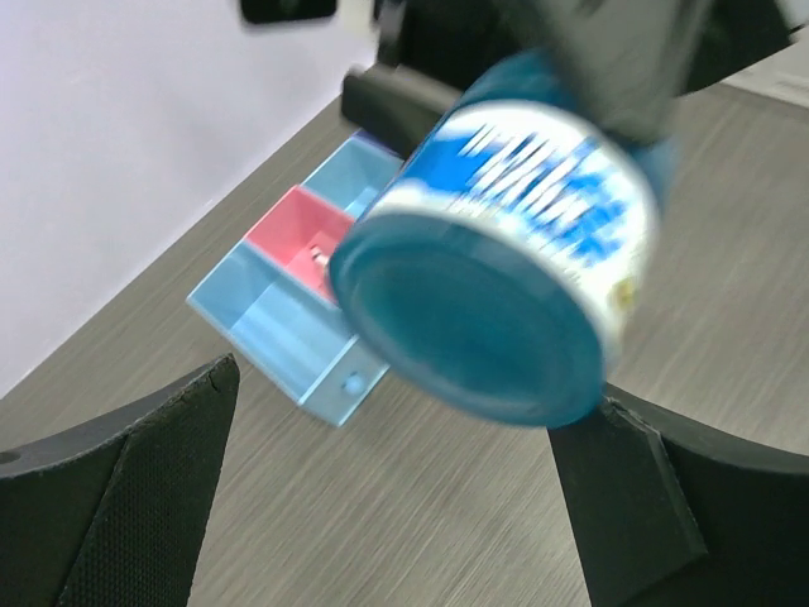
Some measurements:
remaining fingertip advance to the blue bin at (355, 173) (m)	0.36
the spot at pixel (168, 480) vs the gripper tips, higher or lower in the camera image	lower
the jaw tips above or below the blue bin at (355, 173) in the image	below
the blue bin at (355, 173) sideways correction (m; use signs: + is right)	-0.05
